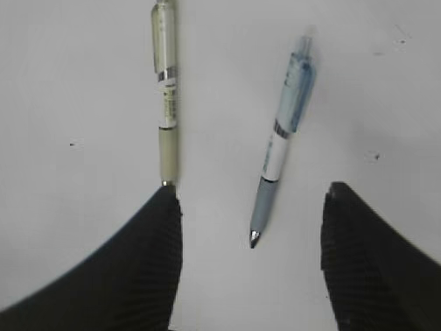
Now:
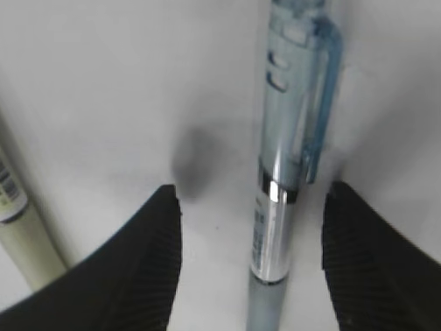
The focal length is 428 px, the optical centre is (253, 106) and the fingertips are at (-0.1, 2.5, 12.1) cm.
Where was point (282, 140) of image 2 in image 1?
[285, 107]
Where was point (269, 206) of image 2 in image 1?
[275, 135]
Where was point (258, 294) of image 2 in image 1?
[262, 188]
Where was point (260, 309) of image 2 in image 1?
[262, 198]
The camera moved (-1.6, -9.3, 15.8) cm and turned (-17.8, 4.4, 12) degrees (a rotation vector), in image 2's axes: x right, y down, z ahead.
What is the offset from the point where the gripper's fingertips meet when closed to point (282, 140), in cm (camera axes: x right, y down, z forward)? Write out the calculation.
Match in image 1: (285, 107)
Lens distortion: small
With the camera's turn undone = (285, 107) rotated by (17.8, -4.4, -12) degrees = (238, -33)
Shift in y = -33 - 140 = -173 px
Pixels from centre = -33 - 106 = -139 px
Depth = (focal length * move down - pixels from centre * move ahead) / shift = (428 * (-9.3) - (-139) * 15.8) / (-173) = (-3980.4 - (-2196.2)) / (-173) = -1784.2 / (-173) = 10.3 cm
Right of the camera = (x - centre x) * depth / focal length = (282 - 253) * 10.3 / 428 = 0.7 cm
Down from the camera = (y - centre y) * depth / focal length = (140 - 106) * 10.3 / 428 = 0.8 cm
From the fingertips = (right, down, depth) - fingertips = (0.7, 0.8, 10.3) - (-0.1, 2.5, 12.1) = (0.8, -1.7, -1.8) cm
Between the fingers? no
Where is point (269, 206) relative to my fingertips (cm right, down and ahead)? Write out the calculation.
Match in image 1: (275, 135)
Lens distortion: small
With the camera's turn undone = (275, 135) rotated by (17.8, -4.4, -12) degrees = (234, -1)
Shift in y = -1 - 206 = -207 px
Pixels from centre = -1 - 106 = -107 px
Depth = (focal length * move down - pixels from centre * move ahead) / shift = (428 * (-9.3) - (-107) * 15.8) / (-207) = (-3980.4 - (-1690.6)) / (-207) = -2289.8 / (-207) = 11.1 cm
Right of the camera = (x - centre x) * depth / focal length = (269 - 253) * 11.1 / 428 = 0.4 cm
Down from the camera = (y - centre y) * depth / focal length = (206 - 106) * 11.1 / 428 = 2.6 cm
From the fingertips = (right, down, depth) - fingertips = (0.4, 2.6, 11.1) - (-0.1, 2.5, 12.1) = (0.5, 0.1, -1.0) cm
Between the fingers? yes
